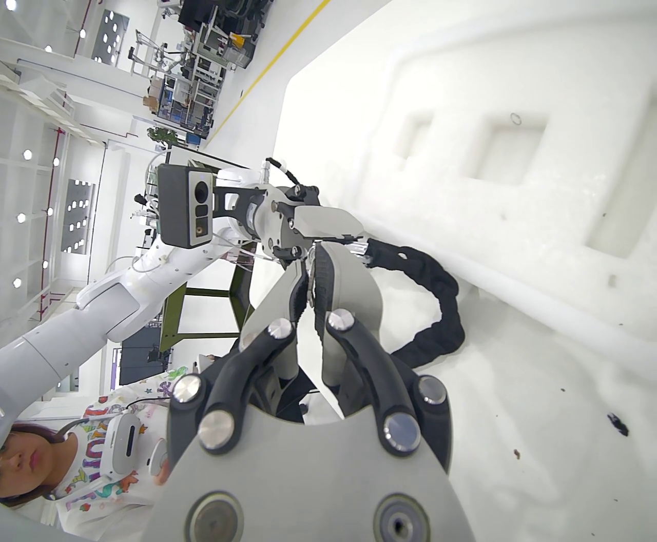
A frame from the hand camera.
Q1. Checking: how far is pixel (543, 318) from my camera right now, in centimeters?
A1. 14.4 centimeters

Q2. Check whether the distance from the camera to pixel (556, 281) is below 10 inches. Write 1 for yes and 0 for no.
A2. 1

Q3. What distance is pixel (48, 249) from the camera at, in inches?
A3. 206.3 inches

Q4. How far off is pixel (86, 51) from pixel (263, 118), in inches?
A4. 184.8 inches

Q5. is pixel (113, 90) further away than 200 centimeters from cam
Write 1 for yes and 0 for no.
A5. 1

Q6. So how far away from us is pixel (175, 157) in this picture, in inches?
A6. 61.7 inches

